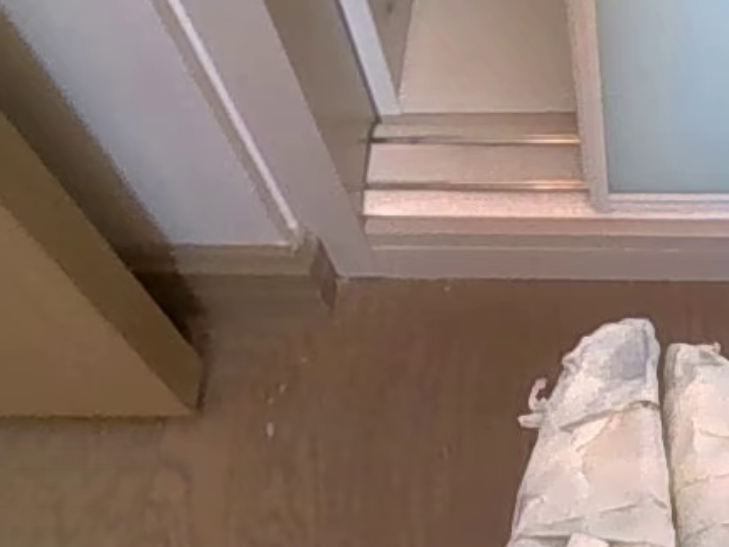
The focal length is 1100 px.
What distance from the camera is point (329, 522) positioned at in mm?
767

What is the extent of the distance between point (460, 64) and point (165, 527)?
1.339ft

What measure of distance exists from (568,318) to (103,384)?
33.0 cm

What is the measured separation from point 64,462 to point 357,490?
0.221 m

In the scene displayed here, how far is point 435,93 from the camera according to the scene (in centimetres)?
85.9

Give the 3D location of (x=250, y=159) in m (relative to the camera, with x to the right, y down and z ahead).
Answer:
(-0.069, -0.071, 0.740)

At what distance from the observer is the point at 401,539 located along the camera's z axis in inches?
29.48

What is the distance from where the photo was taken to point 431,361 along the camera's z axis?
0.819 meters

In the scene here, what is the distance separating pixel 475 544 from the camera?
2.405 feet

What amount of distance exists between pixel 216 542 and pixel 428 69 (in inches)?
15.27

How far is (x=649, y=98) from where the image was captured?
676mm

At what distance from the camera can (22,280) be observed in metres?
0.655

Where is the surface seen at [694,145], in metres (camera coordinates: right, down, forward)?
(0.216, -0.084, 0.708)

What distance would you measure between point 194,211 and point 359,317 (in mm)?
149

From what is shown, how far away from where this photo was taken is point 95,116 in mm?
707

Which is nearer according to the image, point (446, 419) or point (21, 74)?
point (21, 74)

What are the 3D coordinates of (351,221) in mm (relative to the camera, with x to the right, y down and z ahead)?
(-6, -36, 810)

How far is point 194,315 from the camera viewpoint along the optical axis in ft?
2.877

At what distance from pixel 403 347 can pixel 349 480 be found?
0.365ft
